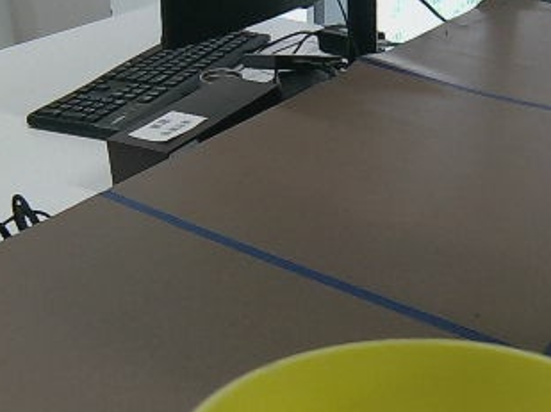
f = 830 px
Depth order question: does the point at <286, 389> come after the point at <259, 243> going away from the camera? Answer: No
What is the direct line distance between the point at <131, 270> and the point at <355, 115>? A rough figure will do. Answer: 0.34 m
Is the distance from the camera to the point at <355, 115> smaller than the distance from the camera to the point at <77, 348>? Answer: No
